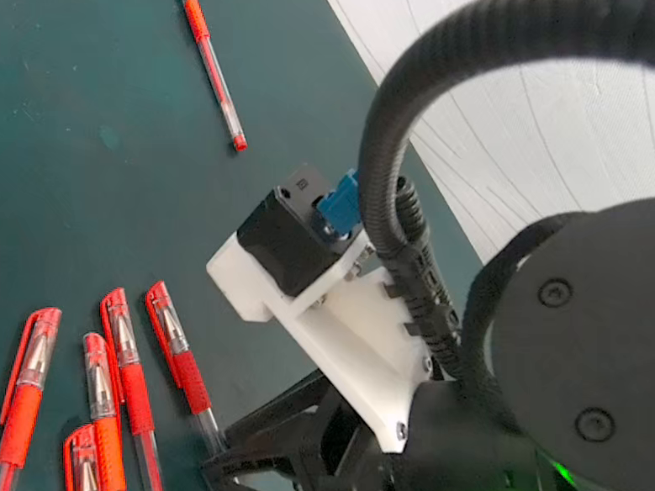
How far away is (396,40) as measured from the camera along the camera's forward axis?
652 millimetres

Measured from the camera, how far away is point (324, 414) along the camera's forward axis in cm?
22.2

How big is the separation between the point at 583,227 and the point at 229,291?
11.1 cm

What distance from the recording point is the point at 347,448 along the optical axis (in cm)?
21.8

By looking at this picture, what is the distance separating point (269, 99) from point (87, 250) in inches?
8.86

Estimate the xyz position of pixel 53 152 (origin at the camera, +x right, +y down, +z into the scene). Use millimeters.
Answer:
(-136, -44, 263)

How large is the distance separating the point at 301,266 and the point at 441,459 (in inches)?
3.33

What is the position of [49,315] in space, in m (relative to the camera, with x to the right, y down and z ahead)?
(-0.116, 0.027, 0.217)

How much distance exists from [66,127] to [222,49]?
0.174 meters

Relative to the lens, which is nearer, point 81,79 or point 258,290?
point 258,290

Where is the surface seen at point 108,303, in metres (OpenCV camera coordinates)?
(-0.102, 0.025, 0.247)

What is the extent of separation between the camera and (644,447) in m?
0.128

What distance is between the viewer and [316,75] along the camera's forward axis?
0.518 m

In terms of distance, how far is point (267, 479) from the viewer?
282 millimetres

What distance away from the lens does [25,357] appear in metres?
0.203

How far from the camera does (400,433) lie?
0.216 m

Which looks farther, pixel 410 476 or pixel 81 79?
pixel 81 79

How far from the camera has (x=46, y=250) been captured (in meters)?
0.237

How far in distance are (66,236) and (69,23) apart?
0.435ft

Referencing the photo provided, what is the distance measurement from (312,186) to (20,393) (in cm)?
13.2

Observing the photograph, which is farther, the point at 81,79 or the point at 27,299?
the point at 81,79
